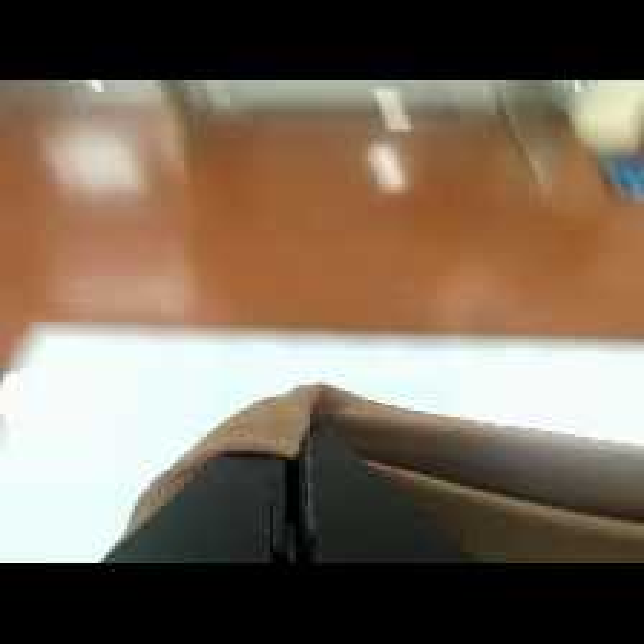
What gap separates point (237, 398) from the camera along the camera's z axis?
748 millimetres

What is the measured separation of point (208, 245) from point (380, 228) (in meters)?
0.242

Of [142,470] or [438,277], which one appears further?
[438,277]

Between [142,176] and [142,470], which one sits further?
[142,176]

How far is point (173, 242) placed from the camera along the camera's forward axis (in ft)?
3.049

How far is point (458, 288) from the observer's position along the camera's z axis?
889 millimetres

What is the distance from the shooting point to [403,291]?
88.0 centimetres

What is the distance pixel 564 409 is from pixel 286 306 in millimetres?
344

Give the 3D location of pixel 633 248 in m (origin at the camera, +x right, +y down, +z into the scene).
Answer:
(0.464, -0.118, 0.960)

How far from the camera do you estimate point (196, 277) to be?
2.903 ft

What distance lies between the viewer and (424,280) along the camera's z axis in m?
0.898

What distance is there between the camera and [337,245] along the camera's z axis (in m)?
0.940

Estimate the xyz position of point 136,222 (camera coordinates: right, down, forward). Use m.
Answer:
(-0.226, -0.153, 0.956)

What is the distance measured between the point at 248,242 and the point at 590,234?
1.589 ft

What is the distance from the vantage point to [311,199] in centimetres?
101.2

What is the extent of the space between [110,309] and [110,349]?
0.219 feet

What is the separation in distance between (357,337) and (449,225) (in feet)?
0.881

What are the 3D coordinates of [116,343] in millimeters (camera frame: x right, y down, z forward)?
(-213, 12, 801)

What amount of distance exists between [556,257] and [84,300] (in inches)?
24.54

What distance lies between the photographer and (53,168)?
1031 mm
